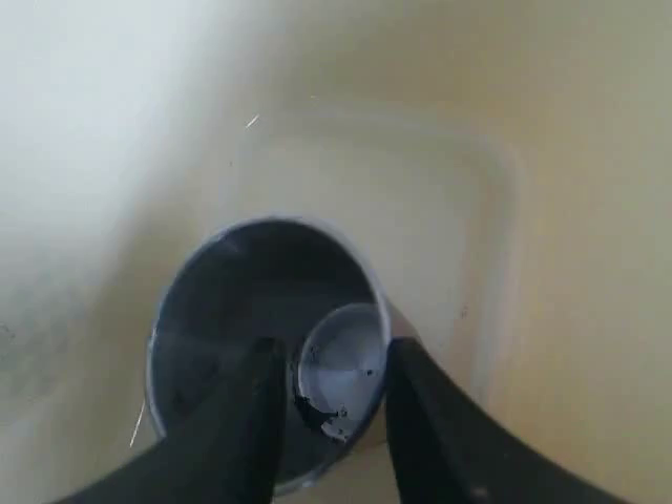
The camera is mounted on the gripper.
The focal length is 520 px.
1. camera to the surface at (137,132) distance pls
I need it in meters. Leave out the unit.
0.19
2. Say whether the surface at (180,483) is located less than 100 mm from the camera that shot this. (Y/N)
Y
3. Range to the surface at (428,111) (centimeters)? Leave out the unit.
25
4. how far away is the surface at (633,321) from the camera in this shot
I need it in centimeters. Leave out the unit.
21
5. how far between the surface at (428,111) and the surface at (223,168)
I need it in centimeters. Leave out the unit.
10
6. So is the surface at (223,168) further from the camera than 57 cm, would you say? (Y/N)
N
